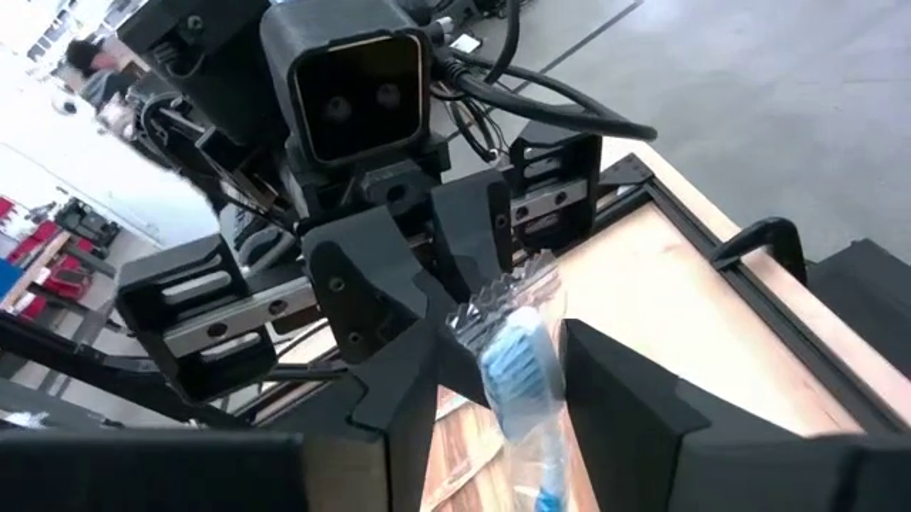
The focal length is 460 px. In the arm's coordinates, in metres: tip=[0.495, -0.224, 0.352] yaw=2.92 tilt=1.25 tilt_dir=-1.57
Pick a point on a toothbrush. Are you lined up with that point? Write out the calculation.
Toothbrush: at (517, 361)
Going straight down, the gripper lands at: (500, 335)
Offset right in the picture ~ 0.007 m
Offset up in the picture ~ -0.014 m
Picture right, in the arm's axes = (cos(yaw), sin(yaw)) = (cos(2.92), sin(2.92)) = (-0.976, 0.220)
Picture up, in the arm's axes = (-sin(yaw), cos(yaw)) = (-0.220, -0.976)
Move = offset right * picture right + offset up * picture up = 0.007 * (-0.976, 0.220) + (-0.014) * (-0.220, -0.976) = (-0.004, 0.015) m
New position = tip + move = (0.495, -0.224) + (-0.004, 0.015) = (0.491, -0.209) m
Length of the move = sqrt((-0.004)**2 + 0.015**2) = 0.016 m
Lined up (within 0.02 m)? 0.016 < 0.02, so yes
